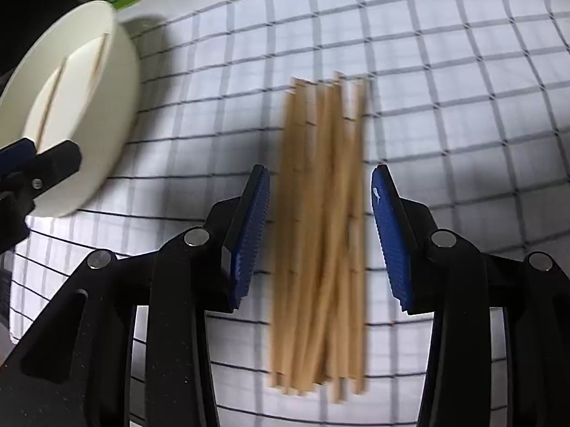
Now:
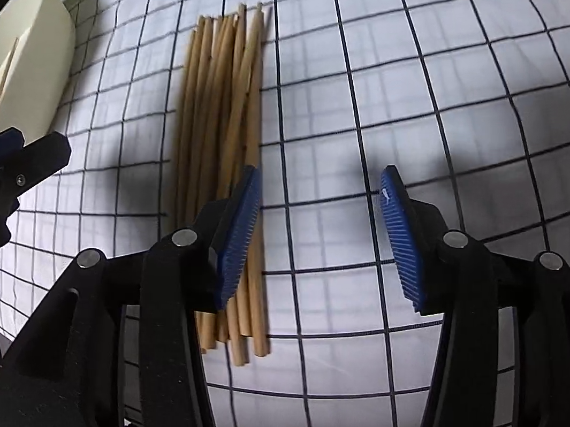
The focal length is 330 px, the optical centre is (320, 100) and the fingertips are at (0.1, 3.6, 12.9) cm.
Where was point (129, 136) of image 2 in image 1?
[218, 191]
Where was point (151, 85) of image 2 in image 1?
[241, 142]
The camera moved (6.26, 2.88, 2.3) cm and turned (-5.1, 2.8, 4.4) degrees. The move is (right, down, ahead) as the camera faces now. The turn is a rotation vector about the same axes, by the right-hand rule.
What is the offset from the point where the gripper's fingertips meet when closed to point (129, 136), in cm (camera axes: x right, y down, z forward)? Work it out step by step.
Same point in image 1: (218, 191)
Lens distortion: too large to triangulate
Estimated depth ≈ 23.2 cm
Right of the camera ≈ -15.3 cm
Down from the camera ≈ 2.9 cm
From the fingertips = (right, down, depth) − fingertips = (-15.3, 2.9, 23.2) − (0.1, 3.6, 12.9) = (-15.4, -0.7, 10.3) cm
Would closing now pinch that exact spot? no
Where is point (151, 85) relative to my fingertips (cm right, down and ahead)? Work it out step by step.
Same point in image 1: (241, 142)
Lens distortion: too large to triangulate
Estimated depth ≈ 24.8 cm
Right of the camera ≈ -14.0 cm
Down from the camera ≈ -1.2 cm
From the fingertips = (right, down, depth) − fingertips = (-14.0, -1.2, 24.8) − (0.1, 3.6, 12.9) = (-14.1, -4.8, 11.9) cm
Would closing now pinch that exact spot? no
